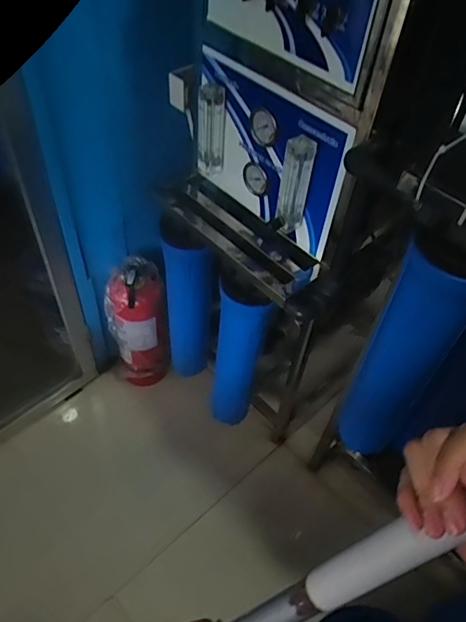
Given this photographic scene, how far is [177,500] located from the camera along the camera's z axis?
1.39 m

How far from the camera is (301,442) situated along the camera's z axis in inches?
58.77

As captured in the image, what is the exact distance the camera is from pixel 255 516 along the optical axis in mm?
1365

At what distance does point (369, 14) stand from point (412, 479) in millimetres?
575

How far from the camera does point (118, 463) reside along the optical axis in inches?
55.96

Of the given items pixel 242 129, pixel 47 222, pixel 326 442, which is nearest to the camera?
pixel 242 129

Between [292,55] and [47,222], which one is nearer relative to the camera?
[292,55]

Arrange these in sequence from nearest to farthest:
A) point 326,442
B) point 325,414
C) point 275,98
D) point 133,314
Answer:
point 275,98 < point 133,314 < point 326,442 < point 325,414

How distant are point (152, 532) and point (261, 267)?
85.4 centimetres

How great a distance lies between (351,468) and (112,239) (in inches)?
35.03

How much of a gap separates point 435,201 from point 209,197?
0.57 meters

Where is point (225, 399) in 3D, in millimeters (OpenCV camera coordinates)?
(-19, 222, 1251)

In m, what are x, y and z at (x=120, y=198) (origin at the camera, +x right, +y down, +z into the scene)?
(-0.268, -0.266, 1.184)

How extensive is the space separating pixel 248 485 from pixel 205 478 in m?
0.12

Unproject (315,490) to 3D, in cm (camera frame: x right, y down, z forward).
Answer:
(23.3, 50.8, 141.4)

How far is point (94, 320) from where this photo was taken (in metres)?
1.37

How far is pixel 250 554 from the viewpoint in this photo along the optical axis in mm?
1327

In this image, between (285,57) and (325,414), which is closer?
(285,57)

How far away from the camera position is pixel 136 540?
4.440 ft

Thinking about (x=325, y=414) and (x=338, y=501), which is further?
(x=325, y=414)

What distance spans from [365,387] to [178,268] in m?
0.51

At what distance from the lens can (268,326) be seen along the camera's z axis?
1.42m

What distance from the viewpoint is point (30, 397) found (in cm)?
154.7
